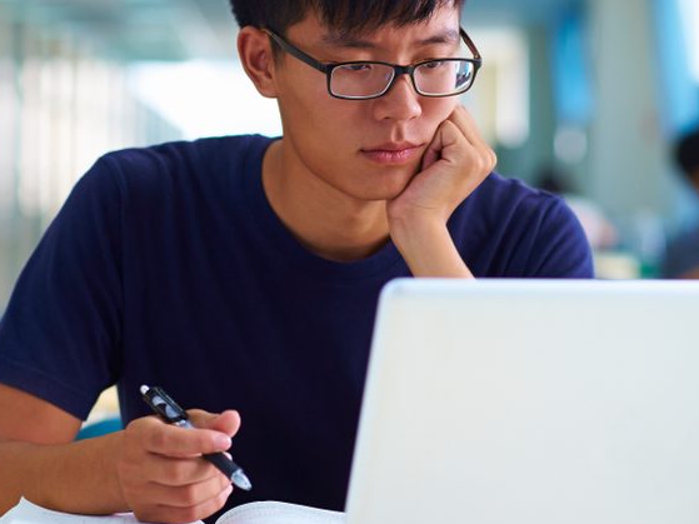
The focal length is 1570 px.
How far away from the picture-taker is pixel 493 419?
1.14 metres

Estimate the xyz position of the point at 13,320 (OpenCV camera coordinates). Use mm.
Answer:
(-369, 65, 1717)

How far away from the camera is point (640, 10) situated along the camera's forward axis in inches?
486

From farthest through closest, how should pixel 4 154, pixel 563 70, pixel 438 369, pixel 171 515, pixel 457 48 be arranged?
pixel 563 70 > pixel 4 154 > pixel 457 48 > pixel 171 515 > pixel 438 369

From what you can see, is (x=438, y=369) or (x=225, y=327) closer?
(x=438, y=369)

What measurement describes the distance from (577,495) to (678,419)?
9 cm

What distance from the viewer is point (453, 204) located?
1.71 m

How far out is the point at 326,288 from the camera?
1.73 m

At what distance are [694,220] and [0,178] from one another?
17.6ft

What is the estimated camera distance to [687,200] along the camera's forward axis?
33.8 ft

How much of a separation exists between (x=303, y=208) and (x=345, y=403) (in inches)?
8.8

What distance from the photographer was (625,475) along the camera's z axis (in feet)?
3.90

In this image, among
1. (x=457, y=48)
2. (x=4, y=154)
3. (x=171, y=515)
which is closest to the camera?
(x=171, y=515)

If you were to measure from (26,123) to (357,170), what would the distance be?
12.3 metres

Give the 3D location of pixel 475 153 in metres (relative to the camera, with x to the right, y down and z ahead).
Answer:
(0.14, -0.12, 1.74)

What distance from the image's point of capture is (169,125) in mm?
30932

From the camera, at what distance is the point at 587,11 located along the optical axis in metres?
13.2

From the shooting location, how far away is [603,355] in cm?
114

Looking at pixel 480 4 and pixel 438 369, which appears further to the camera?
pixel 480 4

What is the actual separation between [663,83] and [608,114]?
1869 mm

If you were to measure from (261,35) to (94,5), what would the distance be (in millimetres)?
13758

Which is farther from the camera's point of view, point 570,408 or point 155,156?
point 155,156

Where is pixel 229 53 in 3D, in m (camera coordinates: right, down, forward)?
(-1.51, -2.62, 19.69)
